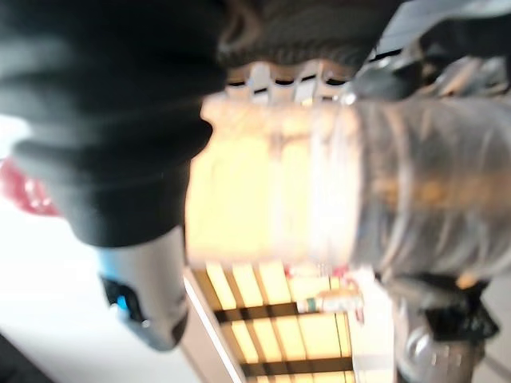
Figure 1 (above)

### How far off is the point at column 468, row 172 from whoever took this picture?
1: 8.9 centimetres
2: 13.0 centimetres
1

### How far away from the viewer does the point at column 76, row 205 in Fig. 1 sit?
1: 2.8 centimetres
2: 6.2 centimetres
2

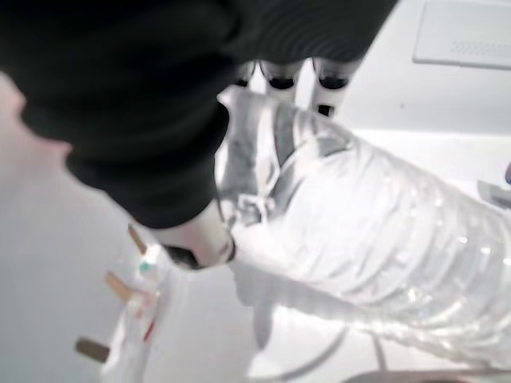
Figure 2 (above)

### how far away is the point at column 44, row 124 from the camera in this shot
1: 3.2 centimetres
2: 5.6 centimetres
2

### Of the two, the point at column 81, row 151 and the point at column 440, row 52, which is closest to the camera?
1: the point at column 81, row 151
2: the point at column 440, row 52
1

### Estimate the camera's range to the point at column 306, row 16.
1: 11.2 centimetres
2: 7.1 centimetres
2

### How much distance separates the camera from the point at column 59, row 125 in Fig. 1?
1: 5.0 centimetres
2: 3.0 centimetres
1

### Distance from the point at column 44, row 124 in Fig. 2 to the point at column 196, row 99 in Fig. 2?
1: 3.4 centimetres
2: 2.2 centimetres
1

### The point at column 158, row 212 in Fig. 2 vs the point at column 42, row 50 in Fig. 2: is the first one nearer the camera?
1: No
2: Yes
1

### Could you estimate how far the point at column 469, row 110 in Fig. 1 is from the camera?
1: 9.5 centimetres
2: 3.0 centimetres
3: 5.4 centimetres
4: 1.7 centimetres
1

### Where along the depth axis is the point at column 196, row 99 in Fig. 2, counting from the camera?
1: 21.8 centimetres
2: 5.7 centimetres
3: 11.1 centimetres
2

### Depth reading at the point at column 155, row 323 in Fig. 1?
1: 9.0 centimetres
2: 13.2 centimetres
1

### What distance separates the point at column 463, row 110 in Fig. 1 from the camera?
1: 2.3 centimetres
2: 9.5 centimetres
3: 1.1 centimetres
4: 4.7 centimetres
2

